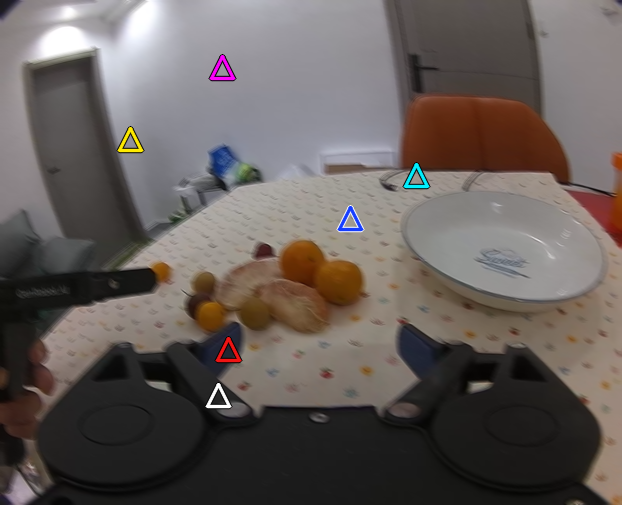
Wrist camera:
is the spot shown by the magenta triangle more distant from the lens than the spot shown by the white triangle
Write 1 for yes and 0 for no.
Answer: 1
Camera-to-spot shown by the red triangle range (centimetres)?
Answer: 11.5
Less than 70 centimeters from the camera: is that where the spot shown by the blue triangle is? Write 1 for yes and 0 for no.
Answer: 1
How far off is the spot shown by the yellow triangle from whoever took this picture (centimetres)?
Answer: 217.3
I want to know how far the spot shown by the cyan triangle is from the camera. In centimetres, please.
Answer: 50.8
